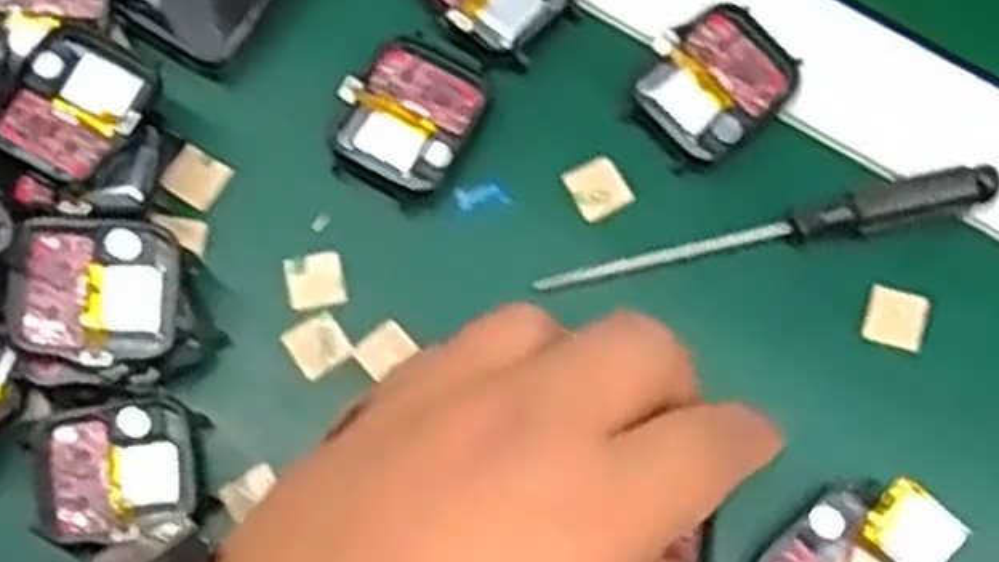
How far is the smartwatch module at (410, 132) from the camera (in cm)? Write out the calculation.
Opposite edges: (440, 50), (367, 183)
Physical size ≈ 4.4 cm
Apparent size = √((440 − 367)² + (183 − 50)²) = 152 px
Focal length ≈ 1260 px
Depth = focal length × physical size ÷ apparent size = 1260 × 4.4 ÷ 152 = 36.5 cm
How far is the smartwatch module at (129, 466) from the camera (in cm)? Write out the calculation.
Opposite edges: (33, 472), (205, 472)
Physical size ≈ 4.7 cm
Apparent size = 205 − 33 = 172 px
Depth = focal length × physical size ÷ apparent size = 1260 × 4.7 ÷ 172 = 34.4 cm
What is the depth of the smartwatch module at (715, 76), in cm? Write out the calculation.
Opposite edges: (761, 26), (653, 136)
Physical size ≈ 4.5 cm
Apparent size = √((761 − 653)² + (136 − 26)²) = 154 px
Depth = focal length × physical size ÷ apparent size = 1260 × 4.5 ÷ 154 = 36.8 cm
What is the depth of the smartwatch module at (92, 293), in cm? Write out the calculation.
Opposite edges: (6, 293), (181, 293)
Physical size ≈ 4.6 cm
Apparent size = 181 − 6 = 175 px
Depth = focal length × physical size ÷ apparent size = 1260 × 4.6 ÷ 175 = 33.1 cm
